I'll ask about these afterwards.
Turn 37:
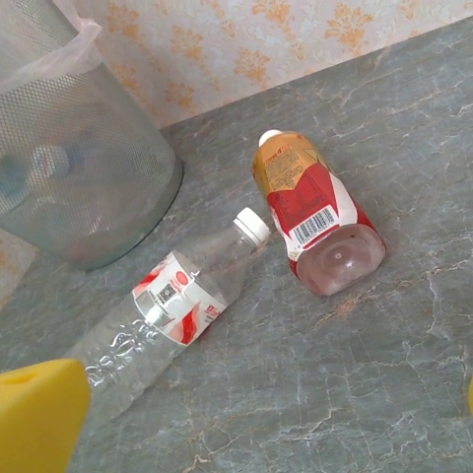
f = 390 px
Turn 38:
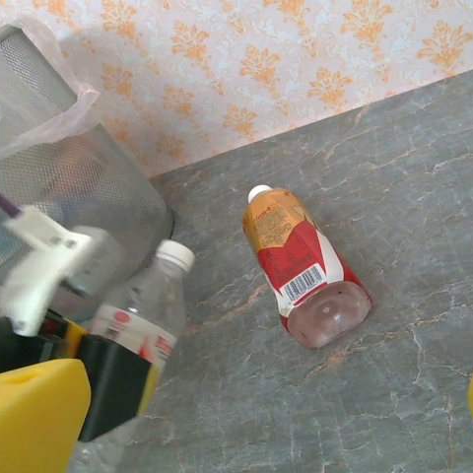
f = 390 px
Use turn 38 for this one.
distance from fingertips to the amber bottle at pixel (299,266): 19.0cm.
